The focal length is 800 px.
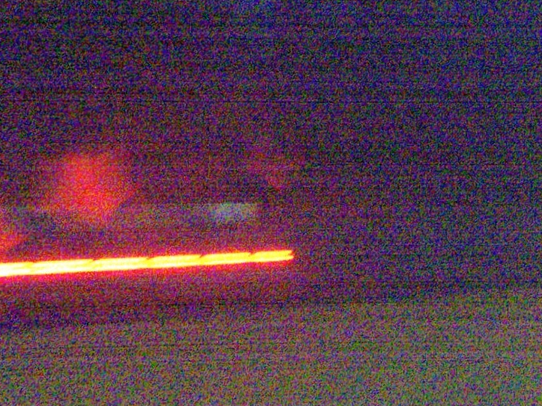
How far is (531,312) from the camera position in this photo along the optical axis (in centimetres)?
324

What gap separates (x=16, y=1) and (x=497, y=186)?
82.0 ft

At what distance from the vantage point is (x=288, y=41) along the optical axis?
61.6 metres

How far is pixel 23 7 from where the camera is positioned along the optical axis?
42513mm

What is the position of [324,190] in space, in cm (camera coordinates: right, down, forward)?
(236, -53, 3562)

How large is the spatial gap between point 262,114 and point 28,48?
10.3 metres

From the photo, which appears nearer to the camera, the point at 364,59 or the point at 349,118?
the point at 349,118

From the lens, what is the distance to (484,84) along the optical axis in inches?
1811

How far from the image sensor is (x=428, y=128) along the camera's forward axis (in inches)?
1500

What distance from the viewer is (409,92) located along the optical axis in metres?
39.1

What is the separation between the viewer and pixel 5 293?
6.51 meters

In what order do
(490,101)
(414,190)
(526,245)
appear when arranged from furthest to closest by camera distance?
1. (490,101)
2. (414,190)
3. (526,245)

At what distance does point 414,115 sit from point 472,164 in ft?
12.2

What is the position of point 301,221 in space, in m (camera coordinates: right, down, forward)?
(0.29, 0.15, 7.32)

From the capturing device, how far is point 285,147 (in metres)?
37.8

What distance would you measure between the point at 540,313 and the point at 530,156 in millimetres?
38652

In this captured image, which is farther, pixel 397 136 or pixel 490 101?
pixel 490 101

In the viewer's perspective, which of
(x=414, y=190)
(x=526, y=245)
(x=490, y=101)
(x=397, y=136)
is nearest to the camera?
(x=526, y=245)

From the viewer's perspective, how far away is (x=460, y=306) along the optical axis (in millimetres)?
3150

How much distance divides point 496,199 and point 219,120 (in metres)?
13.1

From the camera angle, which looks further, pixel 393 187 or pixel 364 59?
pixel 364 59

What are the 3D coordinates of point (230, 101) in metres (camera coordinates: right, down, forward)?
(-1.62, -4.13, 35.13)

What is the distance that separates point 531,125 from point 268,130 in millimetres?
14465
